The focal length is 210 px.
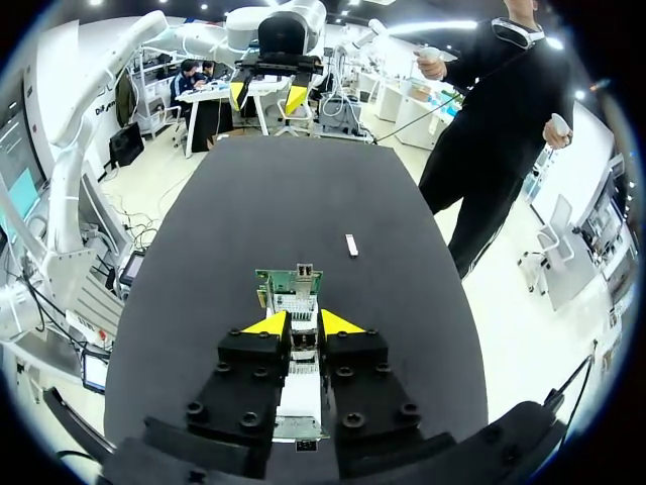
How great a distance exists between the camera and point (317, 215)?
1.527ft

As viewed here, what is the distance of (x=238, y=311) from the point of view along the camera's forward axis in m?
0.31

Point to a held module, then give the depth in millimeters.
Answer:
[300, 379], 248 millimeters

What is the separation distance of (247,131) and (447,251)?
109.22 inches

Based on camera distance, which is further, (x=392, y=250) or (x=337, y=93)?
(x=337, y=93)

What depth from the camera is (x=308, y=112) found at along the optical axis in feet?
6.97

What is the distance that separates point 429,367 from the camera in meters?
0.26

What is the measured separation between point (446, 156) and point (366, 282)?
0.72 m

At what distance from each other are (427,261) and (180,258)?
0.50 m

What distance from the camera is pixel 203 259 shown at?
0.37m

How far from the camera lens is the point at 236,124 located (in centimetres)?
258.8

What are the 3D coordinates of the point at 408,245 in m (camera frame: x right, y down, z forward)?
(0.209, 0.020, 0.426)

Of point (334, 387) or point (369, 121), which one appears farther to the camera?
point (369, 121)

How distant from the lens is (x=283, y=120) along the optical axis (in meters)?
2.32

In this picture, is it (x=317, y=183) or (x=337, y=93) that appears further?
(x=337, y=93)

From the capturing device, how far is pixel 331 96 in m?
2.10

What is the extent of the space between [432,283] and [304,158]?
1.627 ft

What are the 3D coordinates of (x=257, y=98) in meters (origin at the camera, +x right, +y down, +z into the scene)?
(-0.563, -1.462, 1.883)
